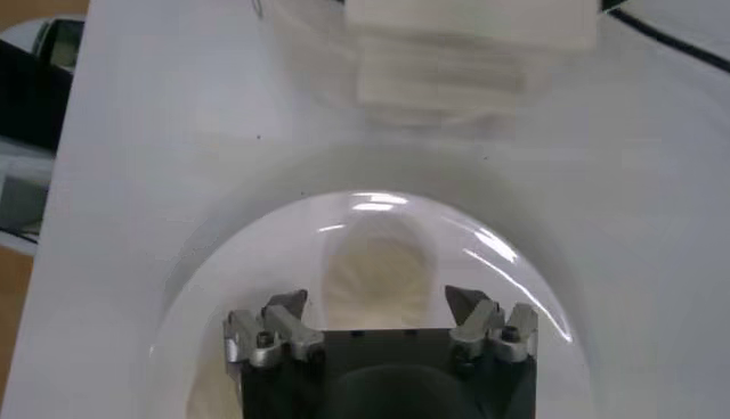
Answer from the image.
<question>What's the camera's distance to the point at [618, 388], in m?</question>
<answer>Around 0.291 metres.</answer>
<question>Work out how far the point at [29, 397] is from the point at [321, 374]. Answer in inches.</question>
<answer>My estimate is 11.0 inches.</answer>
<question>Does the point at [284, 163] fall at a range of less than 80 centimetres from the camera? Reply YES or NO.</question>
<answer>YES</answer>
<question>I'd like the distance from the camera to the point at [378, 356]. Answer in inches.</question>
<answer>5.8 inches from the camera.</answer>
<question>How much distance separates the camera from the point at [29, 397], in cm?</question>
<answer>27.5 centimetres from the camera.</answer>
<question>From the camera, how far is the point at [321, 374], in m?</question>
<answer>It's 0.137 metres away.</answer>
